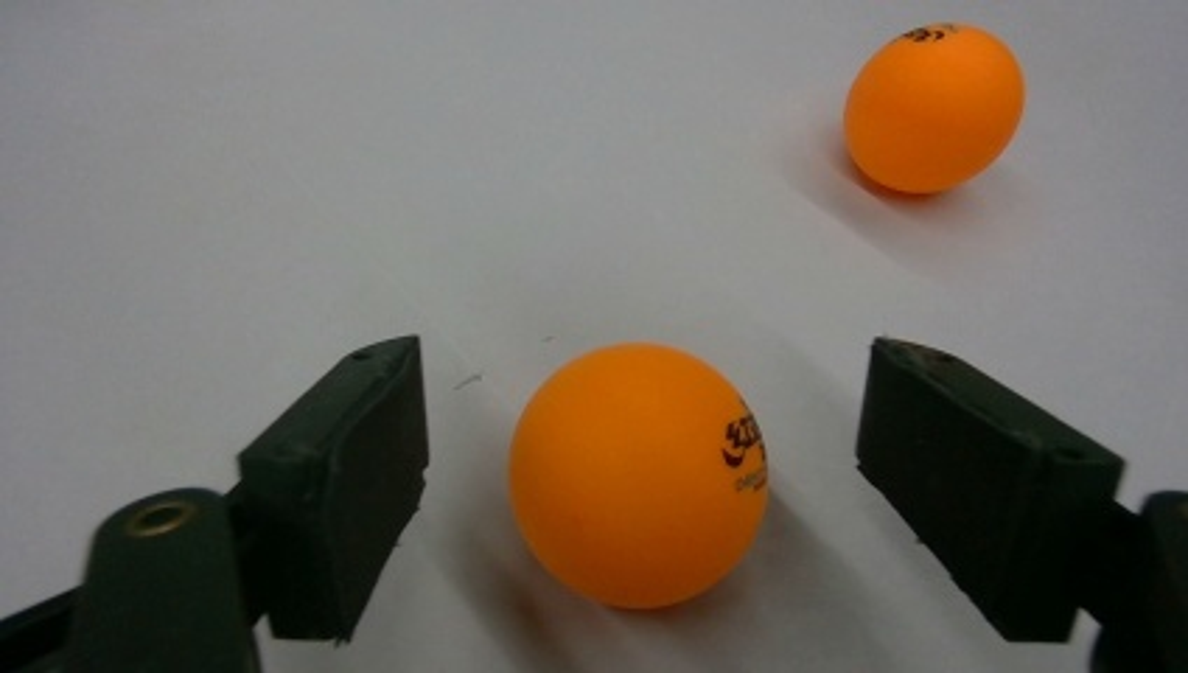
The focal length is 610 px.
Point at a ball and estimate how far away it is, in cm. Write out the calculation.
Location: (637, 469)
Edges: (638, 346), (638, 607)
Span in pixels = 607 - 346 = 261 px
Physical span ≈ 3.8 cm
Depth = focal length × physical span / span in pixels = 610 × 3.8 / 261 = 8.9 cm
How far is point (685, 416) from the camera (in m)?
0.083
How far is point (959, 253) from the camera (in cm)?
15.7
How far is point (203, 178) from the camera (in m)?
0.155
